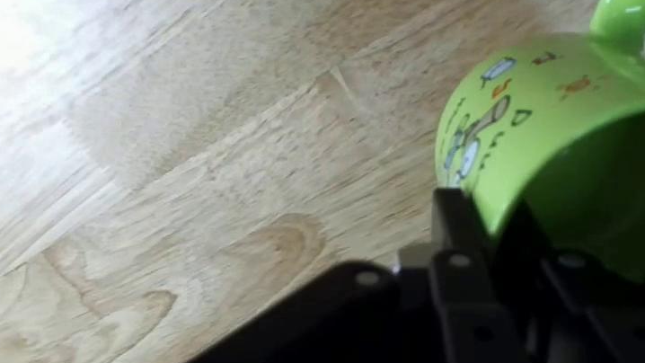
### Hey, which is nearer the camera, the spot at pixel (x=402, y=55) or the spot at pixel (x=292, y=269)? Tell me briefly.
Closer: the spot at pixel (x=402, y=55)

### Find the distance between the spot at pixel (x=402, y=55) and the spot at pixel (x=329, y=37). Answer in a sentence.
I get 35 mm.

### Find the distance between the spot at pixel (x=80, y=11) and the camera. Tell me briefly.
Somewhere near 311 mm.

### Is it the case that the spot at pixel (x=479, y=208) is closer to the camera than the spot at pixel (x=302, y=4)? True or false?
True

### depth from camera for the spot at pixel (x=329, y=37)
Answer in a sentence.
I'd estimate 300 mm.

### What's the camera depth reading for the spot at pixel (x=381, y=244)? Tell me briefly.
345 mm.

